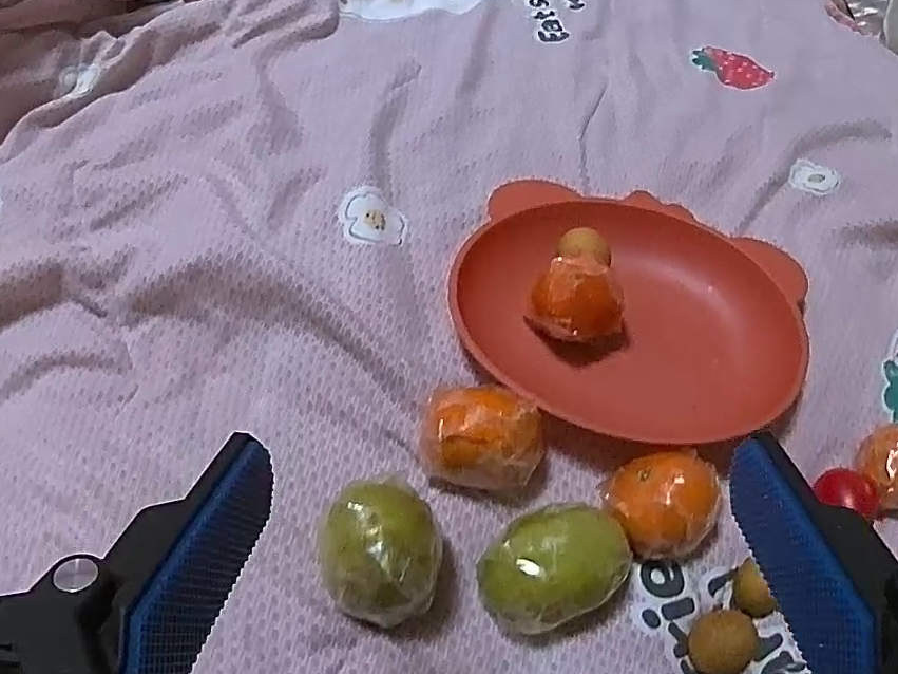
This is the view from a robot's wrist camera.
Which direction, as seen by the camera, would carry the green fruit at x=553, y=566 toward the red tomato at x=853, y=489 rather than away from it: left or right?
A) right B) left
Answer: A
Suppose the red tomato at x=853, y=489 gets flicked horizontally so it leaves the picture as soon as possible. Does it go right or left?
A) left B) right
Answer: B
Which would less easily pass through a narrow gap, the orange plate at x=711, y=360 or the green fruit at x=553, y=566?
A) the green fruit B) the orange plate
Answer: B
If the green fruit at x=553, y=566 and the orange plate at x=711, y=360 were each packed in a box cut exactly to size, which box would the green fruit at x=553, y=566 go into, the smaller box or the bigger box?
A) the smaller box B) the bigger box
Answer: A
